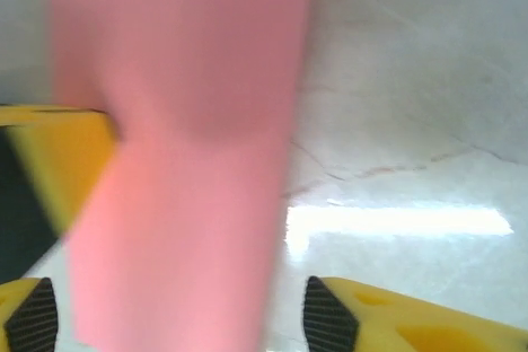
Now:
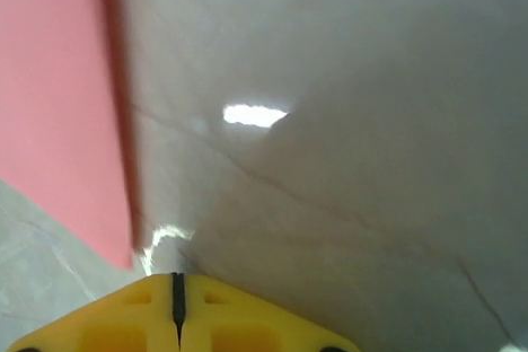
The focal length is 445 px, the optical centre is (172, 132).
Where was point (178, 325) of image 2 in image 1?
on the gripper
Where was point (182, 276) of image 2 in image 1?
on the gripper
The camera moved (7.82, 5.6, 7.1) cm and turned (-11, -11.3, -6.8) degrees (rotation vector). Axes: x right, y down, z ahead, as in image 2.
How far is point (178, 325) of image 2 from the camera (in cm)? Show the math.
Match in image 1: it moves with the camera, so can't triangulate
Depth by eye ~ 7.0 cm
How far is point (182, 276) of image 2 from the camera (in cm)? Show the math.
Match in image 1: it moves with the camera, so can't triangulate
Depth by eye ~ 8.8 cm
